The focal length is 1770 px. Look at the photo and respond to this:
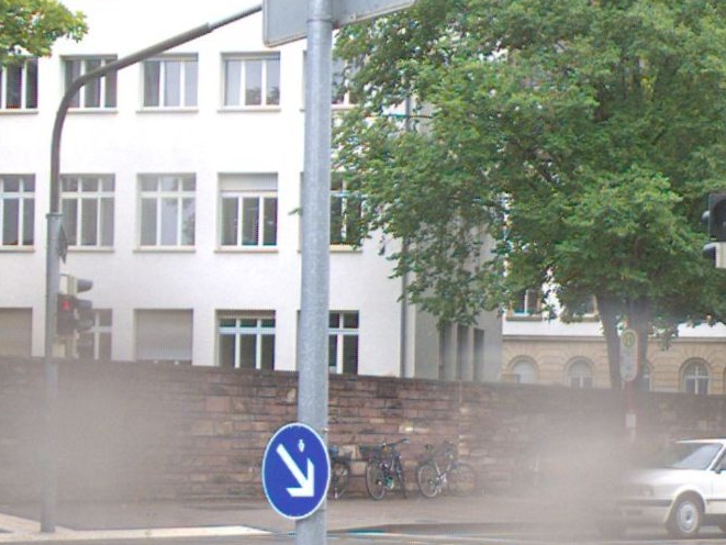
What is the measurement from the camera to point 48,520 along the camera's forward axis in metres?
24.8

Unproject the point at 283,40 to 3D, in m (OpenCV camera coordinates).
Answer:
(-0.53, -1.53, 12.60)

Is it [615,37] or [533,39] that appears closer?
[615,37]

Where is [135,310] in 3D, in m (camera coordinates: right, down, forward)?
(-6.10, 1.01, 49.04)

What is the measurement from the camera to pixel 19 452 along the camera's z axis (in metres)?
28.7

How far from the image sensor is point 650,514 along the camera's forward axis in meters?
24.2

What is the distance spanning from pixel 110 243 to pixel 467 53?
15457 millimetres

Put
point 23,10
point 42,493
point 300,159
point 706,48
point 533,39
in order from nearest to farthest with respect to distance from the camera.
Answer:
point 23,10 → point 42,493 → point 706,48 → point 533,39 → point 300,159

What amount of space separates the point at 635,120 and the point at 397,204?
5436 millimetres

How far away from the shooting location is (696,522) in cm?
2445

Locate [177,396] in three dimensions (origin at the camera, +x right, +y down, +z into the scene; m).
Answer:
(-3.18, 2.03, 31.00)

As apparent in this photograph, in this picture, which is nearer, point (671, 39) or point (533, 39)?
point (671, 39)

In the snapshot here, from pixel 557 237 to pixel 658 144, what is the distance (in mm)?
4263

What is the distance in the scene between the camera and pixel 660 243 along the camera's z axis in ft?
115

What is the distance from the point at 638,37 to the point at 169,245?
1693cm

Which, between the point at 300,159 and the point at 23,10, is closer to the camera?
the point at 23,10

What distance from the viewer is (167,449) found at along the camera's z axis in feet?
101

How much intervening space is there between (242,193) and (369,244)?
387cm

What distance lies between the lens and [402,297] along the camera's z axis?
4677 centimetres

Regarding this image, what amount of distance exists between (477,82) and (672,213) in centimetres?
549

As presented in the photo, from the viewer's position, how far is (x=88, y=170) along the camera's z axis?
49652 mm

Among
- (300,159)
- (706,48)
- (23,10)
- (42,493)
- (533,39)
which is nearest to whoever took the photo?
(23,10)

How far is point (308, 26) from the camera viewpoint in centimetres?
1240
